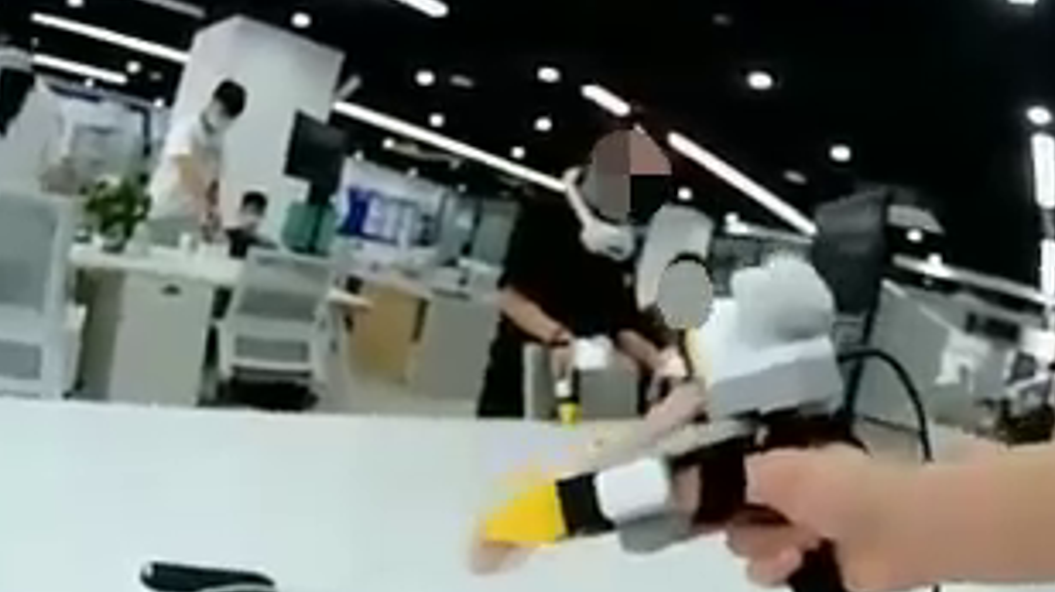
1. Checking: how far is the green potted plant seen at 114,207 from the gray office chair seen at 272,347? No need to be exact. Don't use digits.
nine hundred forty-three millimetres
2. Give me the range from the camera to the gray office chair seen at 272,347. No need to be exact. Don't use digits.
three thousand sixteen millimetres
